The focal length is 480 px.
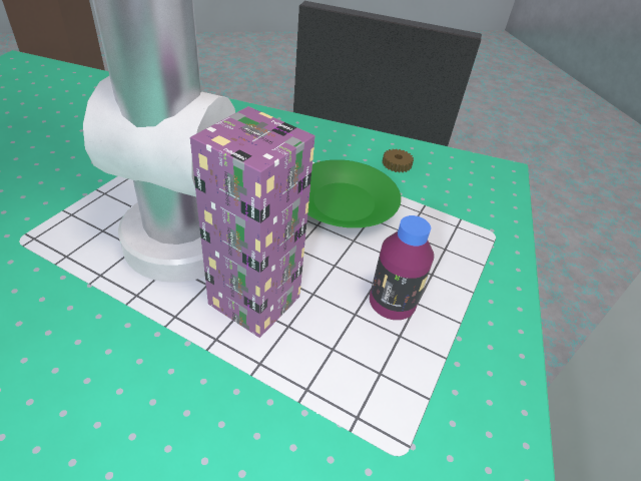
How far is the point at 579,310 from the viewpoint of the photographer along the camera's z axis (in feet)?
5.609

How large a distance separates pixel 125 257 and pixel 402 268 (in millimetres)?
305

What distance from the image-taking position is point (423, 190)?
0.698m

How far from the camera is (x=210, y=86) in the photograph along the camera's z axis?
2.715 metres

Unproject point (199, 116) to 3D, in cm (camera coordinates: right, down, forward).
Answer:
(-10.6, -10.9, 41.9)

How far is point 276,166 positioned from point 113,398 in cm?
25.6

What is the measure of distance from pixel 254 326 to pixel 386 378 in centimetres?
13.9

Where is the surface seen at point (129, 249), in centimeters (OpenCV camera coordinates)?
(-20.5, 0.9, 51.1)

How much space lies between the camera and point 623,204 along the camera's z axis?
222.2 centimetres

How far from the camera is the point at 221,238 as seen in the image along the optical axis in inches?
16.62

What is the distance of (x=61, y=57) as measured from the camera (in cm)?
205.4

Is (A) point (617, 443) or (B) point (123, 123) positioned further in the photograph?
(A) point (617, 443)

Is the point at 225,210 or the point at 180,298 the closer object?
the point at 225,210

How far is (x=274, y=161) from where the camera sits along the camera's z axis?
13.96 inches

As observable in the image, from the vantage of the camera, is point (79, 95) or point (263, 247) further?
point (79, 95)

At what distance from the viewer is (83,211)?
0.597 metres

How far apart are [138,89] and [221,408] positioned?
0.936 feet
